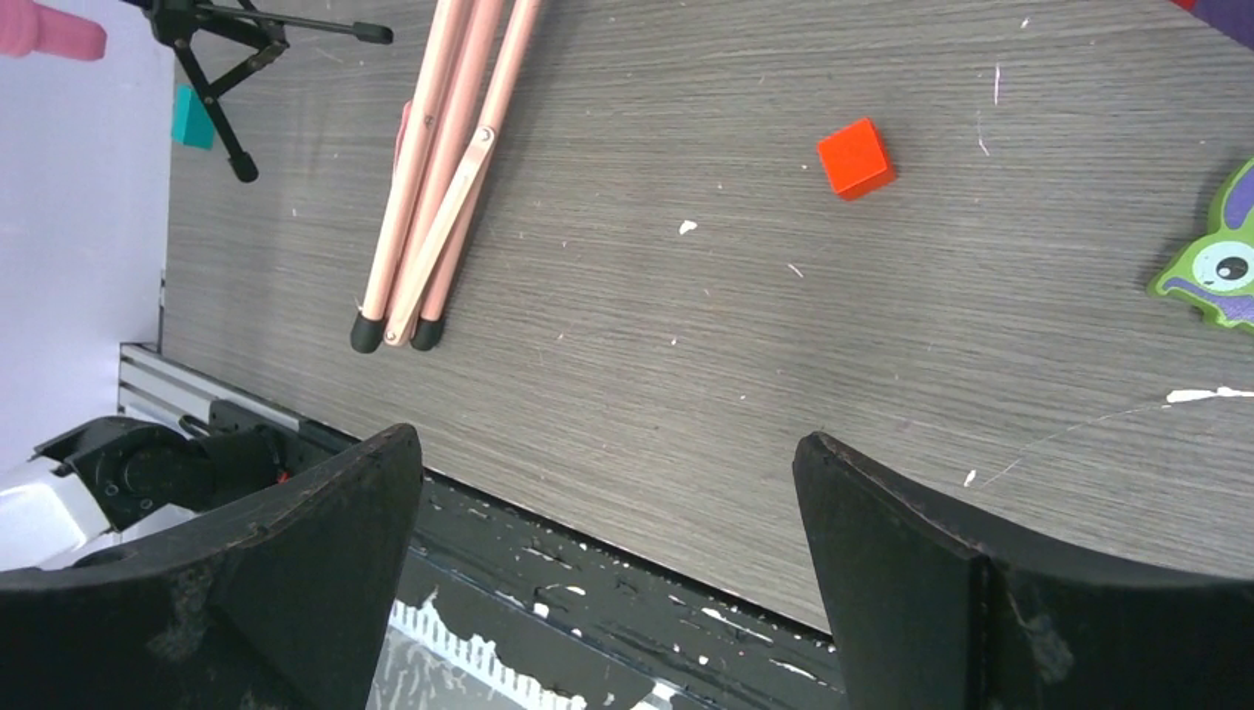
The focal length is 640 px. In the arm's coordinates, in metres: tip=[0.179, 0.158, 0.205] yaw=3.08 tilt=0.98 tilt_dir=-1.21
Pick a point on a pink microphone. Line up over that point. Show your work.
Pink microphone: pixel (45, 30)
Going straight down, the gripper lands at: (822, 394)
Offset right in the picture ≈ -0.295 m
Offset up in the picture ≈ 0.170 m
Picture right, in the arm's axes = (cos(yaw), sin(yaw)) = (cos(3.08), sin(3.08)) = (-0.998, 0.062)
Picture up, in the arm's axes = (-sin(yaw), cos(yaw)) = (-0.062, -0.998)
Move = offset right × picture right + offset up × picture up = -0.295 × (-0.998, 0.062) + 0.170 × (-0.062, -0.998) = (0.284, -0.188) m
Goal = tip + move = (0.179, 0.158) + (0.284, -0.188) = (0.463, -0.030) m
Length of the move = √(0.284² + (-0.188)²) = 0.341 m
Lined up already (within 0.02 m)? 0.341 ≥ 0.02, so no
